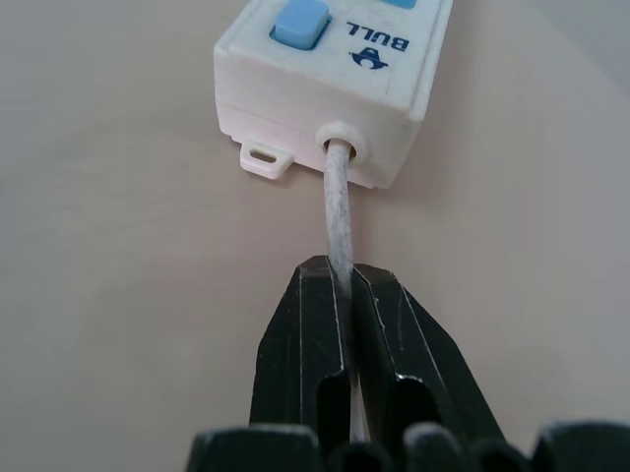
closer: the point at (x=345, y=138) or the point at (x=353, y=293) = point at (x=353, y=293)
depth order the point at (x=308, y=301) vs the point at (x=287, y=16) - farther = point at (x=287, y=16)
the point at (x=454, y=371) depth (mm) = 62
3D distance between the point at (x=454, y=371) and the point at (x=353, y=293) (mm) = 26
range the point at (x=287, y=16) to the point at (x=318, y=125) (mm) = 32
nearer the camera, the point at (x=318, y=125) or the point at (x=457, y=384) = point at (x=457, y=384)
